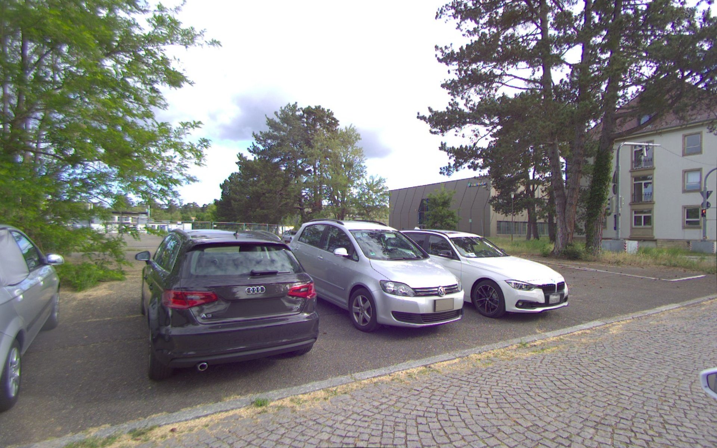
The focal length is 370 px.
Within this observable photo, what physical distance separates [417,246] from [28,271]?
17.7 feet

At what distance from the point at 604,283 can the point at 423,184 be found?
200ft

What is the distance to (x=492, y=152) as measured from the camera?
16.3 metres

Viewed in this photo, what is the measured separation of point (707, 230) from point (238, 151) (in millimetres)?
50879

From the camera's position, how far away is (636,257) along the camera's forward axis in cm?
1627

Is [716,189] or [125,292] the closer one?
[125,292]

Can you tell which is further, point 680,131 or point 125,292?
point 680,131

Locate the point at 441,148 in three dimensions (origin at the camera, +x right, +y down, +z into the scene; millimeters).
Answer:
(3620, -3386, 16616)

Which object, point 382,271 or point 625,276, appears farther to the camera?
point 625,276

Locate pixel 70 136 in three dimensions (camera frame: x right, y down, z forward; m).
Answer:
(-5.57, -1.67, 7.04)

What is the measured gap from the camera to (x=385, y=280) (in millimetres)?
5157

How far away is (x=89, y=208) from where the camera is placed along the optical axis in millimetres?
14146

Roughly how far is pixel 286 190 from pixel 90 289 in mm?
40497

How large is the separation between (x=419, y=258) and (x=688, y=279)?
10.8 meters

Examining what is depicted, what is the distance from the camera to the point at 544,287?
637 cm

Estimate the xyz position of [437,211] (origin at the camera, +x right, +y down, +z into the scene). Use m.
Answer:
(9.90, -1.93, 47.93)

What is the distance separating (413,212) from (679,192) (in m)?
42.3

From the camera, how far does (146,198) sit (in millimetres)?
10296

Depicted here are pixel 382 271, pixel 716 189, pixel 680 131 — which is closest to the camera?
pixel 382 271

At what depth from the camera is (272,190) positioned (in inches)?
1830

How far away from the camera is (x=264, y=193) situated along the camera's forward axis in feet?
150

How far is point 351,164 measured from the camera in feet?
149

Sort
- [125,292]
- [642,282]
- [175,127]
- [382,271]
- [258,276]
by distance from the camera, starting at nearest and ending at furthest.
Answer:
[258,276], [382,271], [125,292], [175,127], [642,282]
